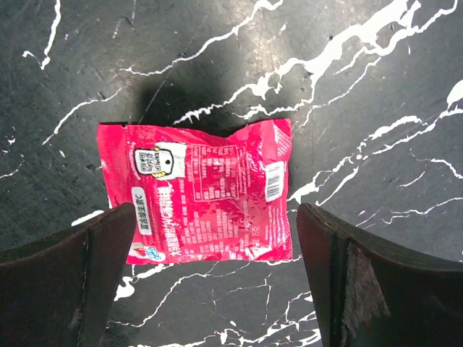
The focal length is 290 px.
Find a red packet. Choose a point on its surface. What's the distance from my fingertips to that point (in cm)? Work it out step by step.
Where the fingertips would meet: pixel (216, 208), depth ≈ 14.9 cm
Red packet: pixel (207, 194), depth ≈ 14.2 cm
Forward = object depth - fingertip depth = 14.2 - 14.9 = -0.7 cm
Right of the fingertips ≈ -0.4 cm
Down from the fingertips ≈ -0.7 cm
Total distance = sqrt(forward^2 + right^2 + down^2) = sqrt((-0.7)^2 + (-0.4)^2 + (-0.7)^2) = 1.1 cm
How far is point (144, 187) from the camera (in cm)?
14.1
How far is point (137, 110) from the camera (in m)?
0.145
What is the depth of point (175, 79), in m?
0.140
